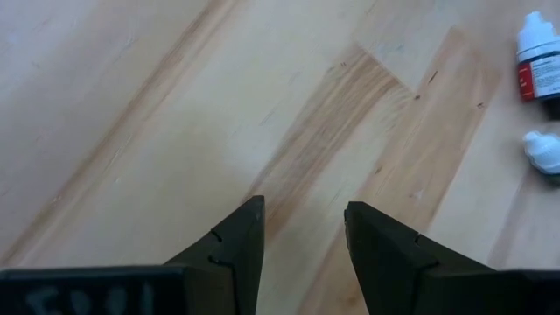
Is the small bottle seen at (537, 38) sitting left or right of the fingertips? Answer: right
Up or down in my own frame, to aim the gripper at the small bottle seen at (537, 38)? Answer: up
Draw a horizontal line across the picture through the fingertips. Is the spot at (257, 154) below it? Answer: no
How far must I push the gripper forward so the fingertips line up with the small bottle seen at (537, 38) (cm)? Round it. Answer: 7
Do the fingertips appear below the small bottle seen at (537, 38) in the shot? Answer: yes
